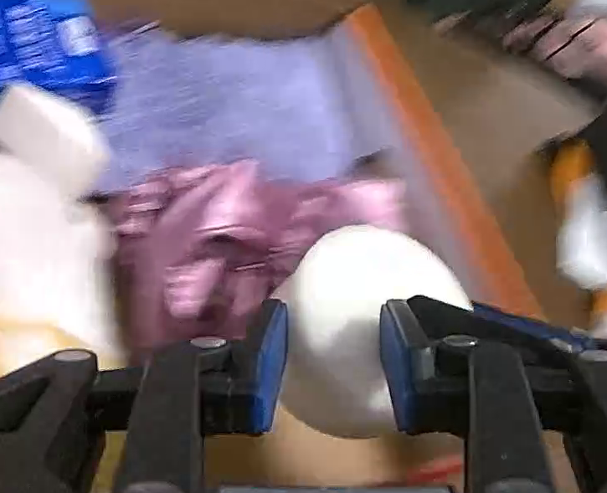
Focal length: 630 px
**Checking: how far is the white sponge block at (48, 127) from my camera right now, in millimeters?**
~193 mm

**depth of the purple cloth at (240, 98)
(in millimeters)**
~268 mm

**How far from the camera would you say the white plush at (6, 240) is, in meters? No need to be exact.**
~0.15 m

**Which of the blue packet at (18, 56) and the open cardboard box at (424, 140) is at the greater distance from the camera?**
the open cardboard box

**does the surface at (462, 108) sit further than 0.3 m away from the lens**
yes

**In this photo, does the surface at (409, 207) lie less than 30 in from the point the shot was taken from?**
yes

